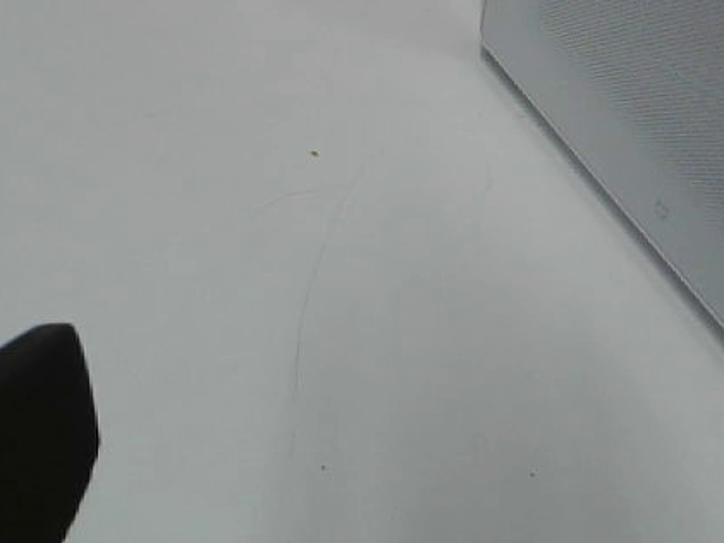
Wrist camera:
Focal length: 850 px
> Would pixel (334, 359) be more than 900 mm from the camera in this shot?
(1) No
(2) Yes
(1)
> Which of pixel (530, 265) and pixel (537, 485) is at the greater distance from the camera?
(1) pixel (537, 485)
(2) pixel (530, 265)
(2)
> Estimate the distance from the camera to pixel (246, 210).
(1) 88 mm
(2) 472 mm
(3) 270 mm
(4) 154 mm
(2)
> What's the depth to pixel (129, 69)?
(1) 540 mm
(2) 132 mm
(3) 267 mm
(1)
> Which sits in front relative to the camera, pixel (196, 540) or pixel (446, 162)?
(1) pixel (196, 540)
(2) pixel (446, 162)
(1)
